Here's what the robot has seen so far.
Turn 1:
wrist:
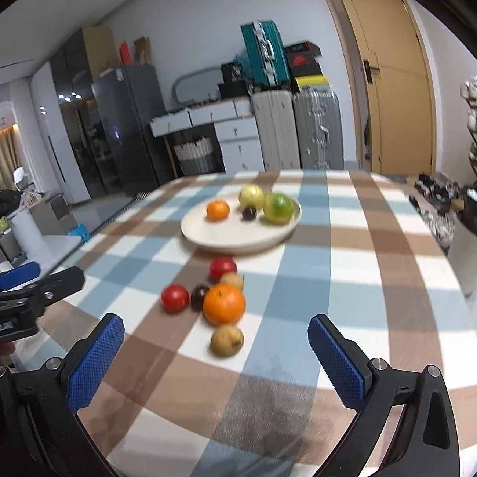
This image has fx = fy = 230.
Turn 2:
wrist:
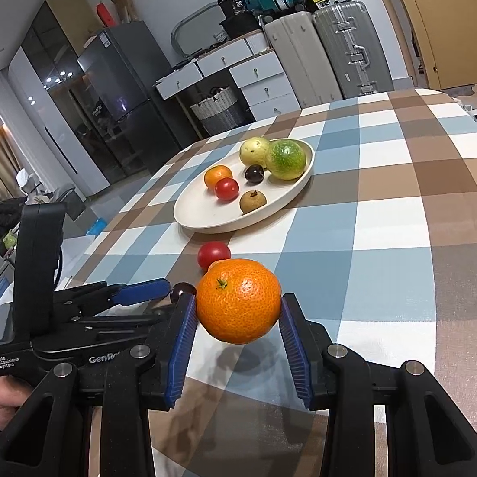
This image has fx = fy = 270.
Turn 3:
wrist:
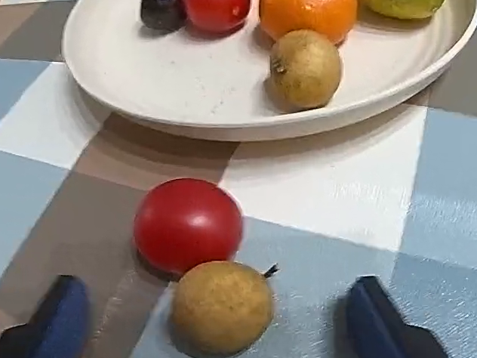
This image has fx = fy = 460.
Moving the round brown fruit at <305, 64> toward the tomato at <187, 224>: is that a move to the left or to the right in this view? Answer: left
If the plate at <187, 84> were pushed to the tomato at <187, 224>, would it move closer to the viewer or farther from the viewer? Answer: closer
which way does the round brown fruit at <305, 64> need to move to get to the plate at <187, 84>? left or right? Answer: left
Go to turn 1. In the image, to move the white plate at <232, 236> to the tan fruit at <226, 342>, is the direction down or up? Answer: down
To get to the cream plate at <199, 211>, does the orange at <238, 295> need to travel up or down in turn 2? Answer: up
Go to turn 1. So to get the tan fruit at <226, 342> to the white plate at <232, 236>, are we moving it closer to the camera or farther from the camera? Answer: farther
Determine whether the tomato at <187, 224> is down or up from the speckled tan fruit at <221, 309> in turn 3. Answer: up
